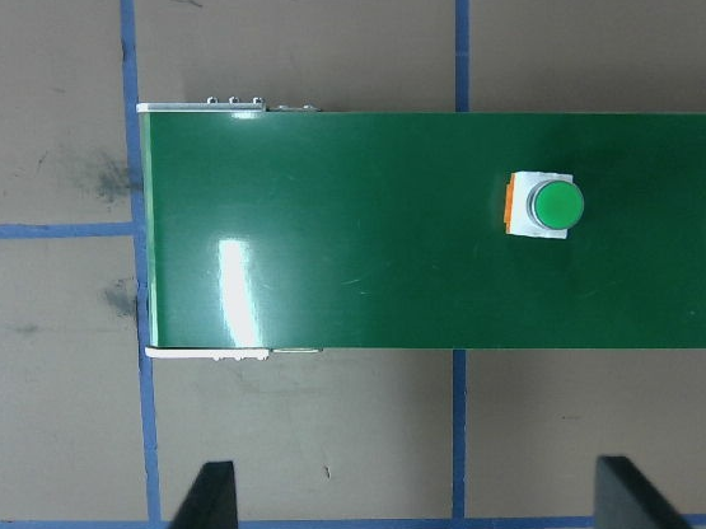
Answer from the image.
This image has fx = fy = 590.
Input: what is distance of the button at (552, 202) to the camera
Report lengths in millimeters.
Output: 330 millimeters
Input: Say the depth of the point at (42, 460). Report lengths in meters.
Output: 0.472 meters
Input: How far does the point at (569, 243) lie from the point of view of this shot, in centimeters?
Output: 36.9 centimeters
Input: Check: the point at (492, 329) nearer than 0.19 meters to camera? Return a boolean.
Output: false
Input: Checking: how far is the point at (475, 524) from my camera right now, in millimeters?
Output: 469 millimeters
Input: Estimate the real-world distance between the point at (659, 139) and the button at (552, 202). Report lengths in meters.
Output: 0.093 meters
